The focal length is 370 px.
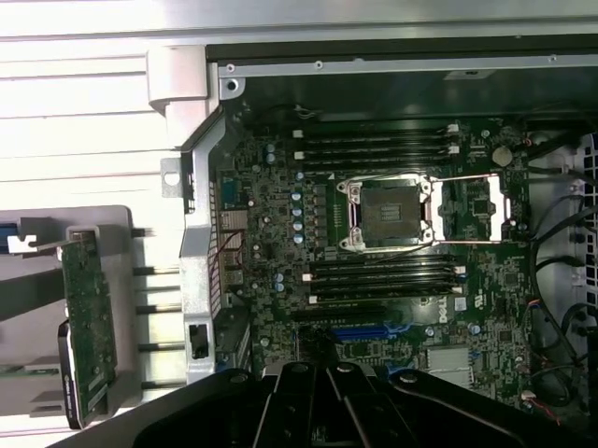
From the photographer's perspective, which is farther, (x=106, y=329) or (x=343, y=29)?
(x=343, y=29)

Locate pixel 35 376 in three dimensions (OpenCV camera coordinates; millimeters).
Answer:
(-250, 141, 345)

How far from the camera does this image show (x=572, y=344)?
1.218 feet

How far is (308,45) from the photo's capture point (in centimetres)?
20.8

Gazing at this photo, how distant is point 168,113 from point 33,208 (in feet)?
0.839

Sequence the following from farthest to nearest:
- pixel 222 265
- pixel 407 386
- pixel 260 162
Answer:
1. pixel 260 162
2. pixel 222 265
3. pixel 407 386

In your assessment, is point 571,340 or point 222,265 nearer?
point 222,265

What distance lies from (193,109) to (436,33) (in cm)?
28.5

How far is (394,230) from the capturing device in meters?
0.360

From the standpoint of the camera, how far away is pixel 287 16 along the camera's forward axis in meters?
0.367

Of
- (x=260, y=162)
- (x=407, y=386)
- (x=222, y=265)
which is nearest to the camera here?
(x=407, y=386)

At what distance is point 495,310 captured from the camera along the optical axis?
0.368 metres

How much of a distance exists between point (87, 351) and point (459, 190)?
371 mm

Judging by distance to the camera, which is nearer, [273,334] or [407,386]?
[407,386]

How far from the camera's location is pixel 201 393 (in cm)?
9.2

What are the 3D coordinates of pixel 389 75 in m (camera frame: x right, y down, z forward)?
(0.055, -0.092, 0.220)

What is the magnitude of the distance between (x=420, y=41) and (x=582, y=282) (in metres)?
0.327

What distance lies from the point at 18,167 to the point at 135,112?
13.2 centimetres

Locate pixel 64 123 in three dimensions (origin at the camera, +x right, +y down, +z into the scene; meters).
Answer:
(-0.236, -0.106, 0.369)

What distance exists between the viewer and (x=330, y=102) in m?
0.291

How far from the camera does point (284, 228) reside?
0.359m

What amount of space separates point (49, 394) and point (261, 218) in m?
0.273

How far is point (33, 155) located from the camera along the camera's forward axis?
1.213 ft
